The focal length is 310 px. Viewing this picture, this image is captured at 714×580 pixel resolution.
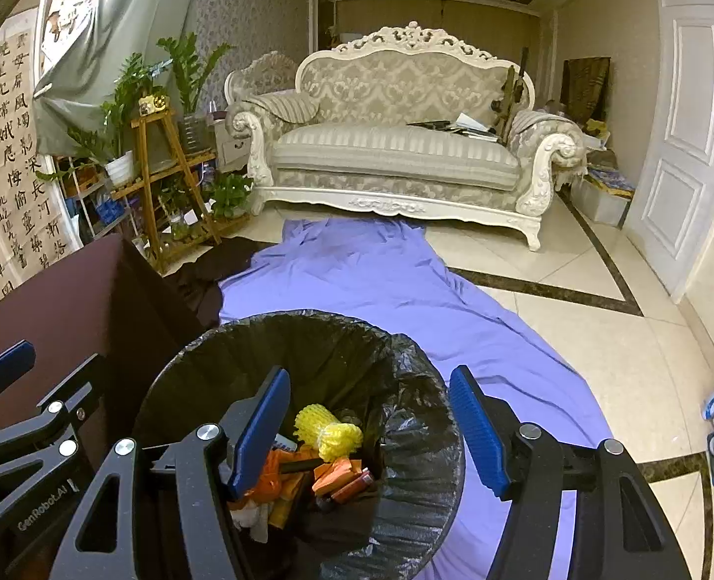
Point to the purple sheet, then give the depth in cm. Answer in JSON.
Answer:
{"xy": [369, 282], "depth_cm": 120.5}

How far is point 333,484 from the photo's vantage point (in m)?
0.261

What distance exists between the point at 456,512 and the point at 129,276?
1.268 ft

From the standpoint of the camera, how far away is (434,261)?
4.246 feet

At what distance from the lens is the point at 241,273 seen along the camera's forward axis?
1288mm

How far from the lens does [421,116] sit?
1.673 m

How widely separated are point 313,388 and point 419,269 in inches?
39.41

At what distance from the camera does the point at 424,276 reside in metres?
1.220

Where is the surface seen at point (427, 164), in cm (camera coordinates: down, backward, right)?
(-57.5, -129.4, 31.7)

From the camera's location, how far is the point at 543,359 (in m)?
0.872

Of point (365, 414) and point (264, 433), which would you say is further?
point (365, 414)

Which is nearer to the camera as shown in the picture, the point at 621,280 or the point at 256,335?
the point at 256,335

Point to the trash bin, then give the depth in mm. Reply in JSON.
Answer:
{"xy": [409, 446], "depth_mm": 219}

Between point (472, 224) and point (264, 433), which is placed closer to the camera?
point (264, 433)

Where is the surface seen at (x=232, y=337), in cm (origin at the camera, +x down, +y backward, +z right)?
(4.7, -28.3, -12.4)

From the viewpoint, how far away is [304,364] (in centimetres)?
31.7

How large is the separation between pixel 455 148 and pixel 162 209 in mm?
1450

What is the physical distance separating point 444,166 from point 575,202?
4.937ft

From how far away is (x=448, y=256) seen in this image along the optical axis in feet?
4.468
